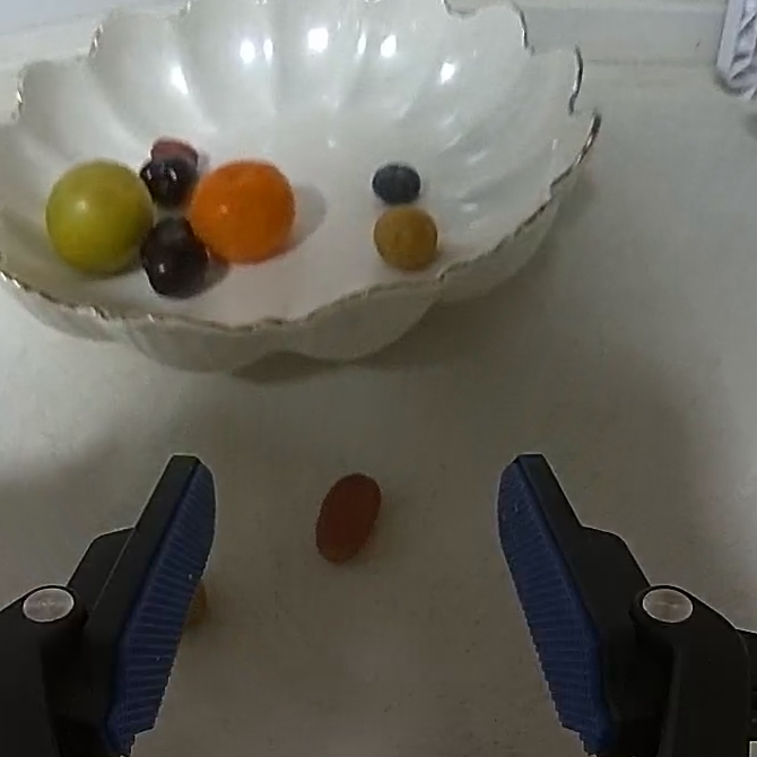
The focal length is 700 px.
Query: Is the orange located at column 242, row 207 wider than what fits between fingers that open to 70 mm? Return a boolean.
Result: False
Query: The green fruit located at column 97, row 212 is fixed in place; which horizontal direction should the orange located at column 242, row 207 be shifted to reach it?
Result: left
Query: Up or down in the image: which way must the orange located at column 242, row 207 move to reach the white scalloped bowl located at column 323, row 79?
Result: up
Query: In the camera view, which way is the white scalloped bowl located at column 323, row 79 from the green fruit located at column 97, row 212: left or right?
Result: right
